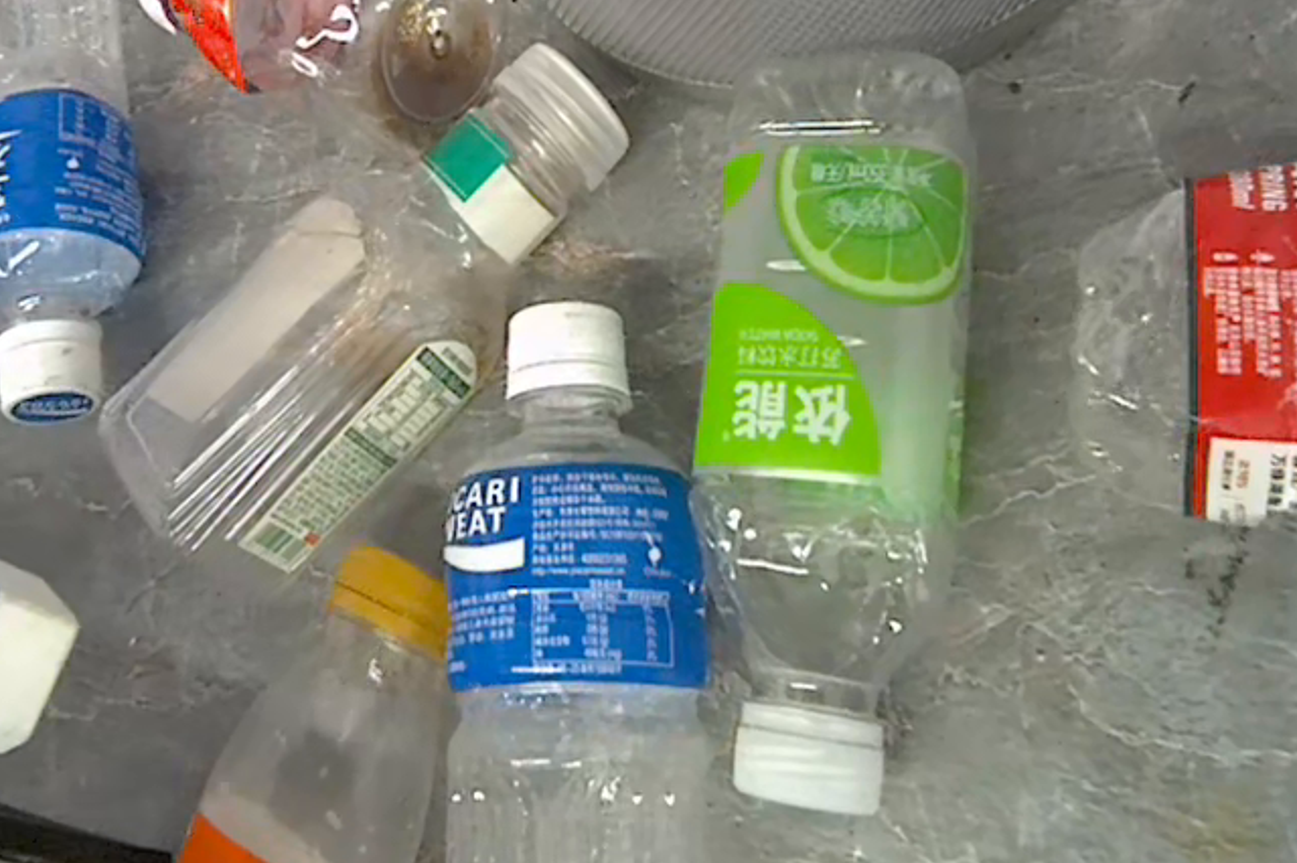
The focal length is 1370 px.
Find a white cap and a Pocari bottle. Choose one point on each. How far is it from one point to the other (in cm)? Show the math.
White cap: at (813, 756), depth ≈ 29.5 cm
Pocari bottle: at (570, 535), depth ≈ 31.1 cm
Difference in the image plane ≈ 6.7 cm
Depth difference = 31.1 − 29.5 = 1.6 cm
Distance = √(difference in the image plane² + depth difference²) = √(6.7² + 1.6²) = 6.9 cm
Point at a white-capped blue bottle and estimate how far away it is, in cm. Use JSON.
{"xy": [31, 173], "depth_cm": 42.1}
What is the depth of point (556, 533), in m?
0.311
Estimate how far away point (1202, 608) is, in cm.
31.2
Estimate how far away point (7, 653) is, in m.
0.285
